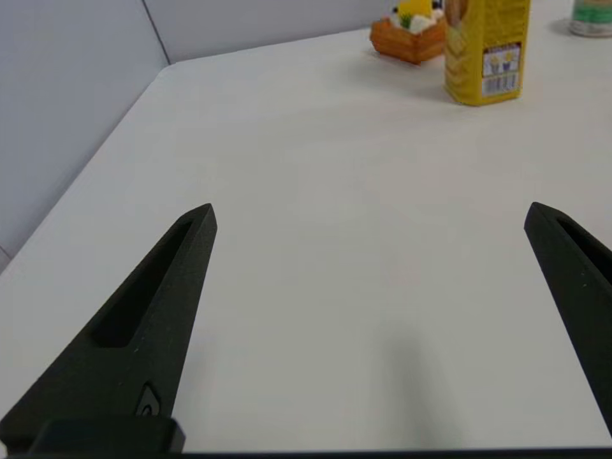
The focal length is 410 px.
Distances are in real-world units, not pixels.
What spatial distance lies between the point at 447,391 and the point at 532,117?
256 millimetres

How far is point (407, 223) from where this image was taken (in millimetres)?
264

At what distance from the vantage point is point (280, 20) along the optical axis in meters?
0.597

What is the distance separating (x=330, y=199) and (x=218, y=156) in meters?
0.137

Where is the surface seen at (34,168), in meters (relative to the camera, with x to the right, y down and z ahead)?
(-0.233, -0.052, 0.377)

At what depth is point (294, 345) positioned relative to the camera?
0.705ft

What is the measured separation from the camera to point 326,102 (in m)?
0.427

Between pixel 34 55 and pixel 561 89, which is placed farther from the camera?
pixel 34 55

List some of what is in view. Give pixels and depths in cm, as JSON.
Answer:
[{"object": "triangle bread", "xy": [409, 34], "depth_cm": 43.6}]

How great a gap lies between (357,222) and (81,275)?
19.5cm

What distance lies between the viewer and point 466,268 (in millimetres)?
226

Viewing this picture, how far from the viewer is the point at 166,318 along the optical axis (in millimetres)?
87

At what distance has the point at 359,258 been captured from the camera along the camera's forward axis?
251mm

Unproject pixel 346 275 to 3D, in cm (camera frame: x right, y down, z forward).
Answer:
(2.4, 2.7, 24.3)

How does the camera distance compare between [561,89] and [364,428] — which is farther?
[561,89]

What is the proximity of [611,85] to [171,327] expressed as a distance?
16.34 inches

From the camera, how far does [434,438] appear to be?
0.538ft

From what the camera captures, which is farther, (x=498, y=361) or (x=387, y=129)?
(x=387, y=129)
